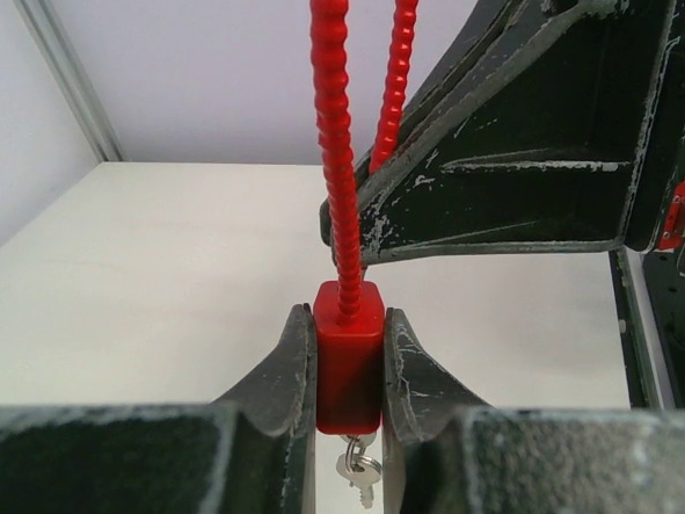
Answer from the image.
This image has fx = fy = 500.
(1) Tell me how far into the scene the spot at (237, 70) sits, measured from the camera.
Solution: 665 millimetres
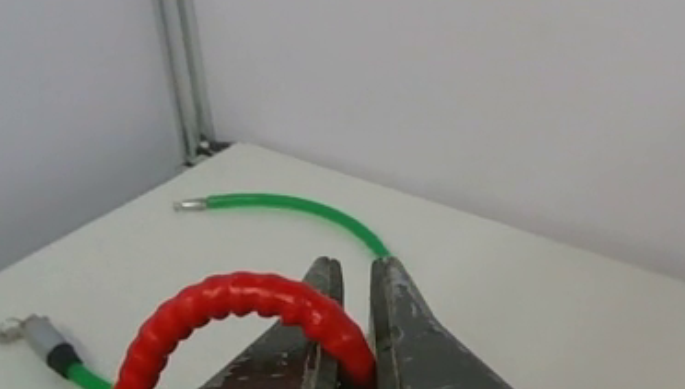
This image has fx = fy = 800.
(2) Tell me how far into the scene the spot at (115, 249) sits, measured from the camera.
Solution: 720 millimetres
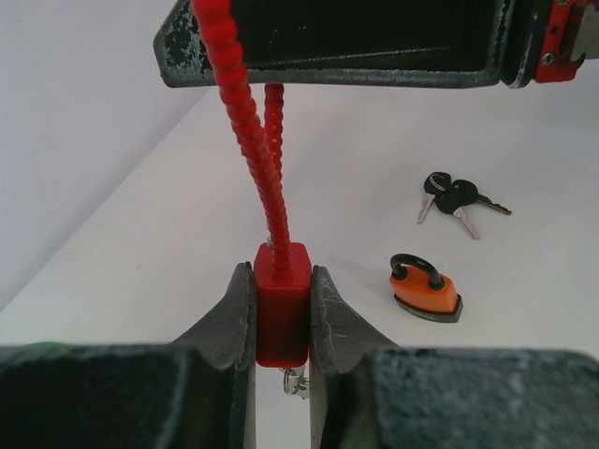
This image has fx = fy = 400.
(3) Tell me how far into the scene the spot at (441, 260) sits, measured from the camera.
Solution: 319 millimetres
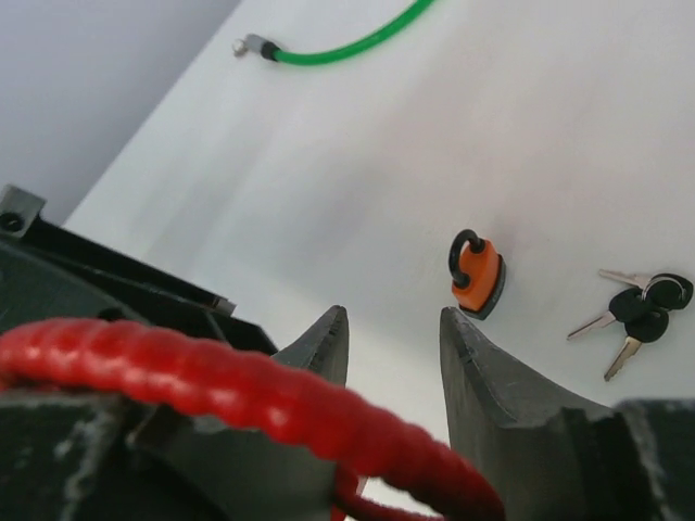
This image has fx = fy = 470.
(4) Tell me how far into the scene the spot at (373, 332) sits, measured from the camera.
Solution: 358 millimetres
